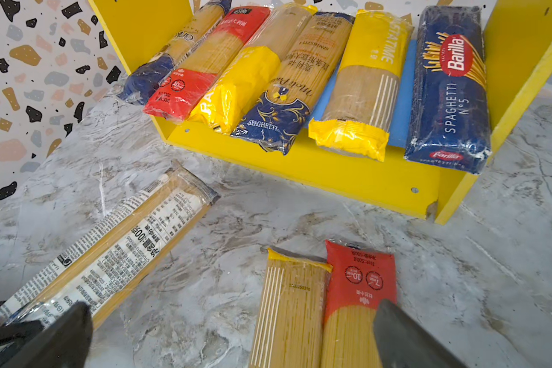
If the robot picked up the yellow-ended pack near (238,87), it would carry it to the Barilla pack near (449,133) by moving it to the right in the frame.
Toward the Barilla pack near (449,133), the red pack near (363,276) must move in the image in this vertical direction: up.
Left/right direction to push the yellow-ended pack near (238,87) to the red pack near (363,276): right.
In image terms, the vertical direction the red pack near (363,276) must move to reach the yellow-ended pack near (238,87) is up.
